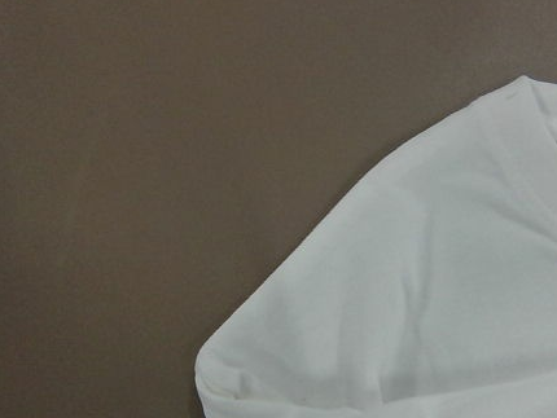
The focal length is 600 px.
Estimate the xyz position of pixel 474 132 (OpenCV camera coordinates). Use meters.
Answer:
(0.083, -0.032, 0.251)

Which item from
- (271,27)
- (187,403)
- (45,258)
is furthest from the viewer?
(271,27)

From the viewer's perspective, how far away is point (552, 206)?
0.790 ft

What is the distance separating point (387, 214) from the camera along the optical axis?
0.801 feet

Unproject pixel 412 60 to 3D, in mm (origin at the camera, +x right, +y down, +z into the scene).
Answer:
(59, -66, 264)

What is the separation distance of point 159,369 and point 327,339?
0.065 m

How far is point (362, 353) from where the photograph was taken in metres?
0.228

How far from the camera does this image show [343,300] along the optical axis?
235 millimetres

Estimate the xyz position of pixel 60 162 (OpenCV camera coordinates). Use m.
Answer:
(-0.091, -0.019, 0.260)

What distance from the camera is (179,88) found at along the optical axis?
267 mm

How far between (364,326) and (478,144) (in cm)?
9.1

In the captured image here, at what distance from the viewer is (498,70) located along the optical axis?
26.1 cm

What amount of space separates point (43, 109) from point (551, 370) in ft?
0.767

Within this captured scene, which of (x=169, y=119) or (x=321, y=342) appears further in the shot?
(x=169, y=119)

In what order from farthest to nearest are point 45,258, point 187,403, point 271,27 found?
1. point 271,27
2. point 45,258
3. point 187,403

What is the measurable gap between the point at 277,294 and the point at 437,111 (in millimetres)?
104

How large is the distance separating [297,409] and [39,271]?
116 millimetres

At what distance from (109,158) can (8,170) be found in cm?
4.2

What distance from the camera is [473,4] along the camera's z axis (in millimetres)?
271

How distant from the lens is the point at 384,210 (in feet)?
0.803

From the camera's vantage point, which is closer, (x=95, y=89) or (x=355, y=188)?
(x=355, y=188)

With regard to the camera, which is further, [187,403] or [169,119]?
[169,119]

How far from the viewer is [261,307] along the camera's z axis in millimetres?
236
